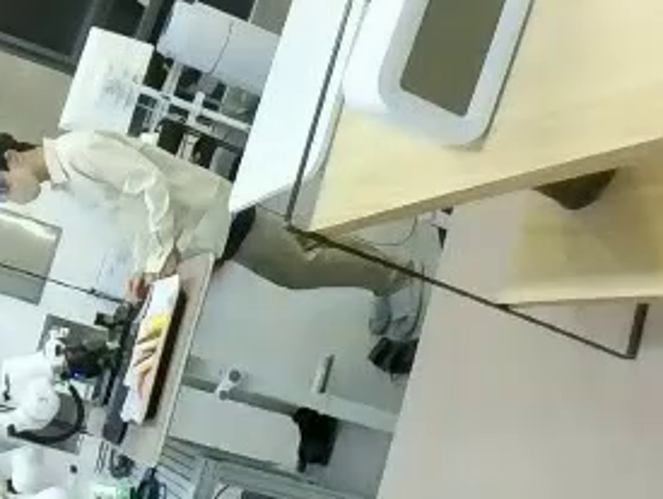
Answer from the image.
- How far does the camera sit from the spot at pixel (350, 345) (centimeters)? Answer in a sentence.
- The depth of the spot at pixel (350, 345) is 326.9 centimeters.
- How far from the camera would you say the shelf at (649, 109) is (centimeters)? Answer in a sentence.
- The shelf at (649, 109) has a depth from the camera of 33.1 centimeters.
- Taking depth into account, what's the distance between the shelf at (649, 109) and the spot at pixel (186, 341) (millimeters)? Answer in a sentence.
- Between the shelf at (649, 109) and the spot at pixel (186, 341), the distance is 1956 millimeters.
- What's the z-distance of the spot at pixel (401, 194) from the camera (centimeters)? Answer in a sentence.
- In this image, the depth of the spot at pixel (401, 194) is roughly 52.1 centimeters.
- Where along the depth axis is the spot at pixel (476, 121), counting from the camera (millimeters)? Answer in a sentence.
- The distance between the lens and the spot at pixel (476, 121) is 440 millimeters.
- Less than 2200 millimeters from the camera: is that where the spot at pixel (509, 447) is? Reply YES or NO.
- YES
